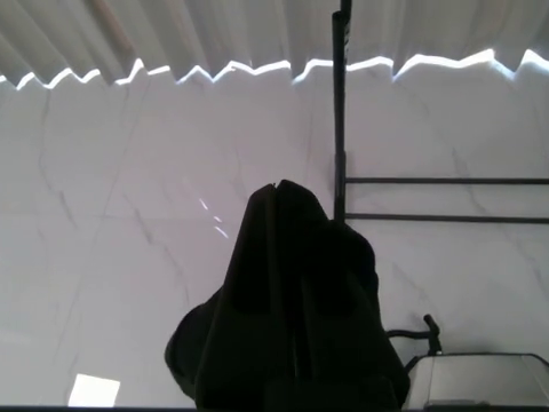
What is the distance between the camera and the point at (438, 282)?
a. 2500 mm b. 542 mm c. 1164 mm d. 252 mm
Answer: c
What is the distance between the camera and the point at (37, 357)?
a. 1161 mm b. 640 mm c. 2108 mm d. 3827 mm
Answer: a
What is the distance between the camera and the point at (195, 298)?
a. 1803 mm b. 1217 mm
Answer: b
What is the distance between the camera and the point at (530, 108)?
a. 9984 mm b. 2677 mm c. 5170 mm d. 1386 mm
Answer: d
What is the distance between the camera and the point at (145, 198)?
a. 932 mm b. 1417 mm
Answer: b
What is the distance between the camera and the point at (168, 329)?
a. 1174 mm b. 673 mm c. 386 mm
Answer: a
